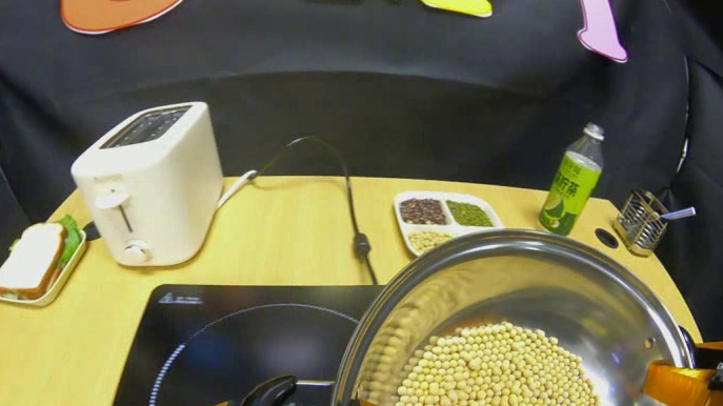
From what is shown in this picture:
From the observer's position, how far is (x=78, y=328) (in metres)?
0.23

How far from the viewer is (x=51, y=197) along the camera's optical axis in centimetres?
50.6

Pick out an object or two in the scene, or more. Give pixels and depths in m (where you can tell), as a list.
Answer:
- white toaster [151, 182]: 0.275 m
- wire holder [641, 222]
- black induction cooktop [222, 353]: 0.206 m
- small tray [71, 265]: 0.297 m
- worktop [33, 376]: 0.165 m
- pot [511, 385]: 0.173 m

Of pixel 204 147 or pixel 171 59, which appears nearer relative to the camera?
pixel 204 147

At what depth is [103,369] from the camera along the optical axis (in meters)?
0.20

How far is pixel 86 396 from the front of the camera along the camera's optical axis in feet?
0.56

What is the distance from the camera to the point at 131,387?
16.3 cm

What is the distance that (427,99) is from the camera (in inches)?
22.74

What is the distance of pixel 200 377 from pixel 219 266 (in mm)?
181

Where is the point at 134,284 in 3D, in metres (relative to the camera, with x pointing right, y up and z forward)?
(-0.254, -0.096, 0.305)

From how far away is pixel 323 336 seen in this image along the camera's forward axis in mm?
233

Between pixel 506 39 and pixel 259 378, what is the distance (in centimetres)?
68.6

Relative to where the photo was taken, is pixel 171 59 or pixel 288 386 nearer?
pixel 288 386

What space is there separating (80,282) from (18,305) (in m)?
0.11

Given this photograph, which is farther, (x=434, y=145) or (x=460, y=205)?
(x=434, y=145)

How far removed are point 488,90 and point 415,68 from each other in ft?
0.50

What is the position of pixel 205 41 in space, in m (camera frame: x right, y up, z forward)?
(-0.230, 0.314, 0.449)

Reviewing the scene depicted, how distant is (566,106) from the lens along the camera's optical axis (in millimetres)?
593
